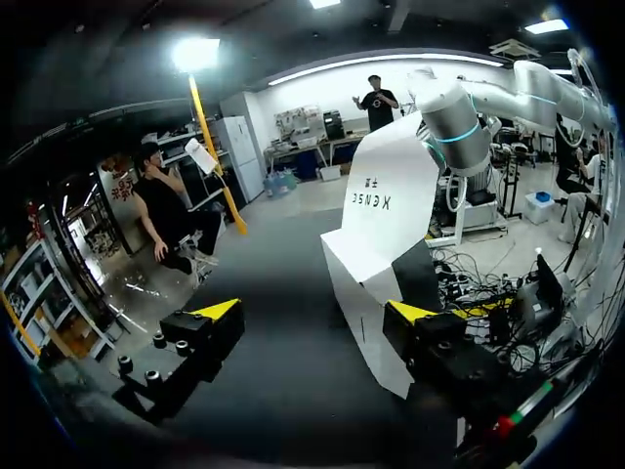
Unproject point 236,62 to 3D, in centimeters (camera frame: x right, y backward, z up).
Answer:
(-166.5, -311.6, 360.3)

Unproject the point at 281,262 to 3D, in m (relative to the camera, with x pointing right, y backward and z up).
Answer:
(-0.097, -0.608, -0.099)

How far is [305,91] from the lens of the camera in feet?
13.62

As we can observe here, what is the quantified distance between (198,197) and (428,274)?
10.991ft

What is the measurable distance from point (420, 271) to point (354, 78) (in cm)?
490.5

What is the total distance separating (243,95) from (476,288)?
17.702 feet

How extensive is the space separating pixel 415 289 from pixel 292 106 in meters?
5.15

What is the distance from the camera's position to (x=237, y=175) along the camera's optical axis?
3.96 metres

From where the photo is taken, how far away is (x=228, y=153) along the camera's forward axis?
3729 mm

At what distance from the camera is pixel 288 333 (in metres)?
0.37

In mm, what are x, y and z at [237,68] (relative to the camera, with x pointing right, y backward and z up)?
(-1742, -3411, 3662)

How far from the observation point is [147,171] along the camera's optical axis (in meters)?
1.21

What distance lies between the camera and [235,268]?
642mm

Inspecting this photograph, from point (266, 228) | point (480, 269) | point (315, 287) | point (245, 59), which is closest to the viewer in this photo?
point (315, 287)

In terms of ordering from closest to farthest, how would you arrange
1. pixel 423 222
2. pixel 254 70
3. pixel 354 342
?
pixel 423 222 < pixel 354 342 < pixel 254 70

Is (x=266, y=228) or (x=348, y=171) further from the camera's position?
(x=348, y=171)

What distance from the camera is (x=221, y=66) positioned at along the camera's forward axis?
118.79 inches

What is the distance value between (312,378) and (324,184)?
388.8cm

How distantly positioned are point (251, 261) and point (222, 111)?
516.8 cm

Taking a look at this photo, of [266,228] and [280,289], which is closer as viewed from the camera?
[280,289]

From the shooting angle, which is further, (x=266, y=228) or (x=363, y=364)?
(x=266, y=228)

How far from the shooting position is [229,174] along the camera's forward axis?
3.75 m

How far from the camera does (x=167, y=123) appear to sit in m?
3.19
